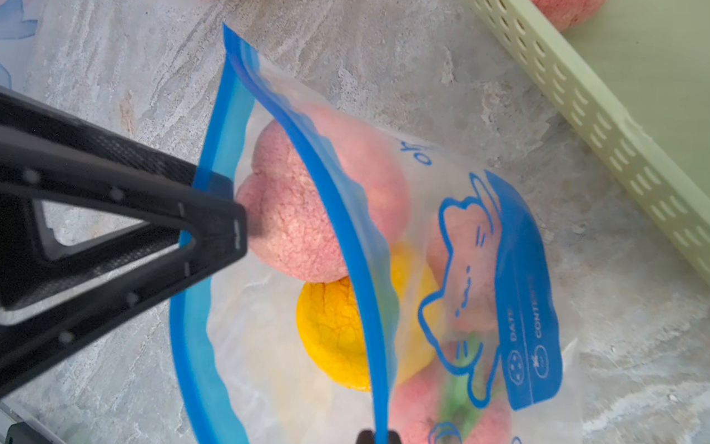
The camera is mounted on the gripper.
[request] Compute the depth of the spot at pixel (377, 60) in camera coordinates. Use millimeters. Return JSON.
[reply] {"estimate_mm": 281}
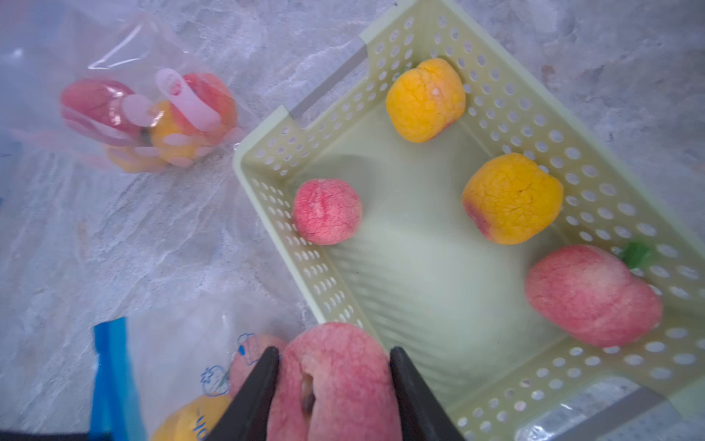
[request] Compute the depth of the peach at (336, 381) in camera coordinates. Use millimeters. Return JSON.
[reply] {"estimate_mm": 83}
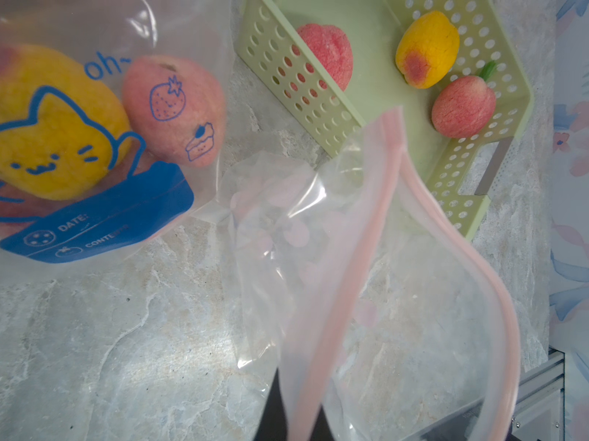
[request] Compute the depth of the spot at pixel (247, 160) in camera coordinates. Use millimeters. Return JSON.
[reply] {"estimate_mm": 238}
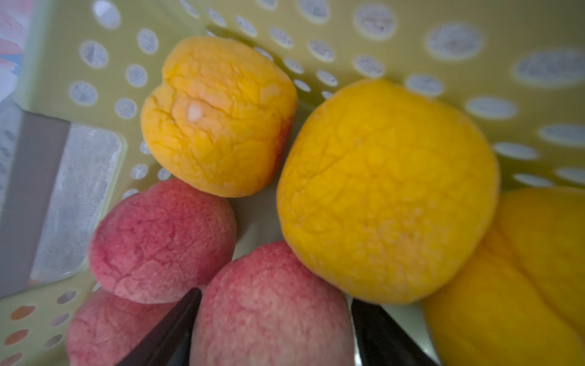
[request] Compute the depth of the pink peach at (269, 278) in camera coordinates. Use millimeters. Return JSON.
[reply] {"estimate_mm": 70}
